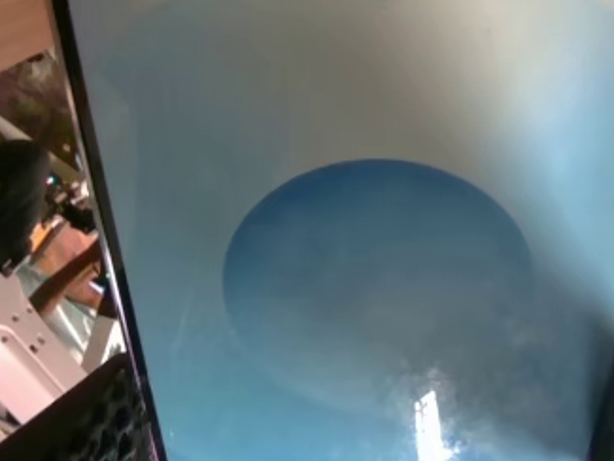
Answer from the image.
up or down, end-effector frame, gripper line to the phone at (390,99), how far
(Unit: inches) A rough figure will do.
up by 2
